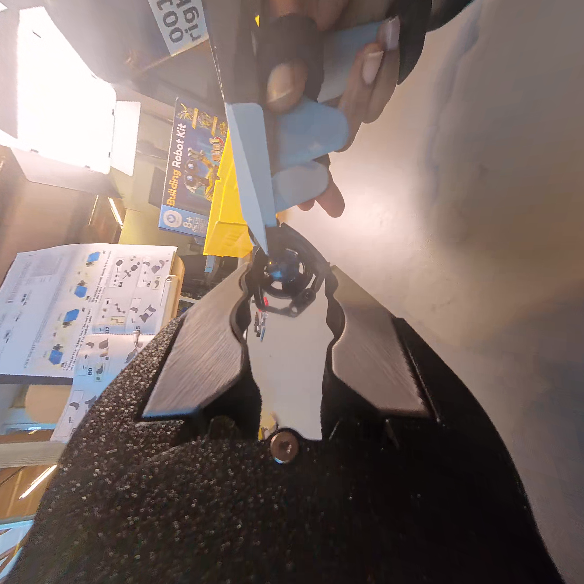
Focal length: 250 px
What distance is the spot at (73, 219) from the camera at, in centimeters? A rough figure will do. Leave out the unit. 347
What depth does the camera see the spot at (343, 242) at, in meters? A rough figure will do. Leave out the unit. 0.24
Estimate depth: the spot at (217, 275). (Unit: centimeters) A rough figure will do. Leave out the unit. 217
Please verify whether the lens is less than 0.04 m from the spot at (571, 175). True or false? False.
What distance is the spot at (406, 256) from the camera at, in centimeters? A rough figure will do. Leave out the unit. 16
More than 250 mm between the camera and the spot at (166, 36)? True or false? False.
